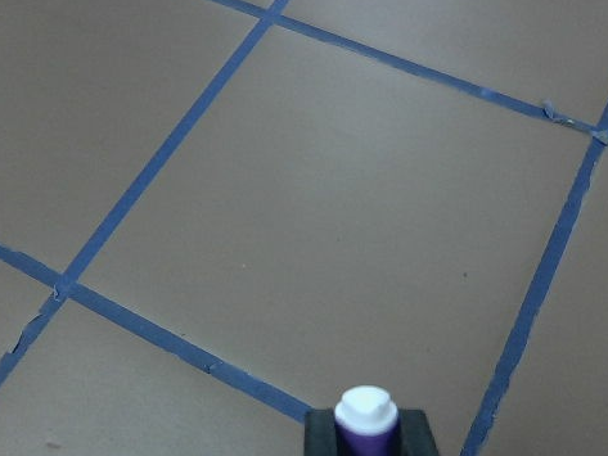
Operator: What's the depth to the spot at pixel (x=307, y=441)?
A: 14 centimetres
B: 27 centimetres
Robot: A
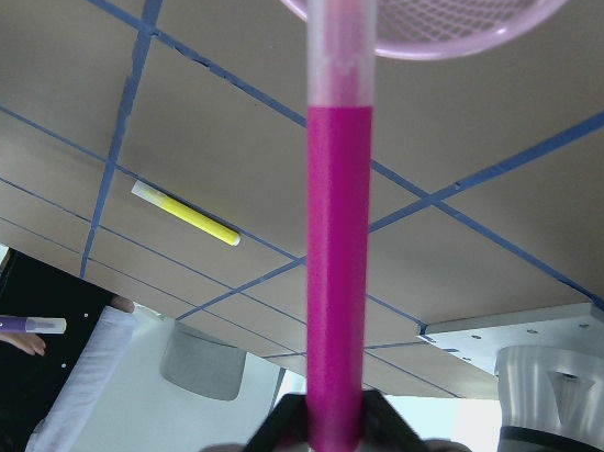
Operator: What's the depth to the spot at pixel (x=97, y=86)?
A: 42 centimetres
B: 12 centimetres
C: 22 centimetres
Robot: A
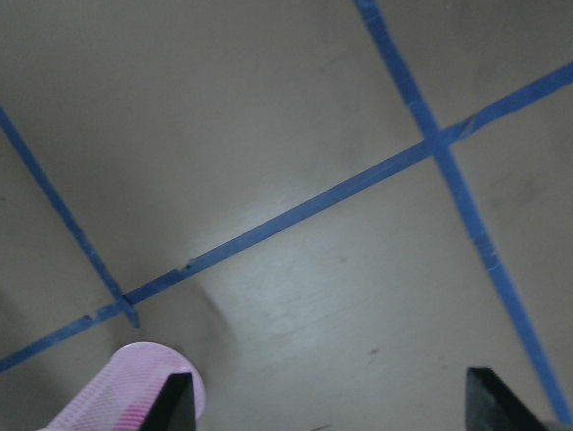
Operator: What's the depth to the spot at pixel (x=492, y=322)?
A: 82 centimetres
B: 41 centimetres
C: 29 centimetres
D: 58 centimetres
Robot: C
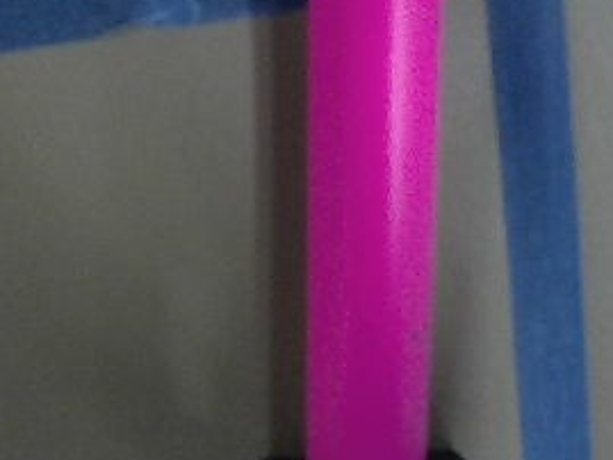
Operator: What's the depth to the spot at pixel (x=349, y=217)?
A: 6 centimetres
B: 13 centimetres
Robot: B
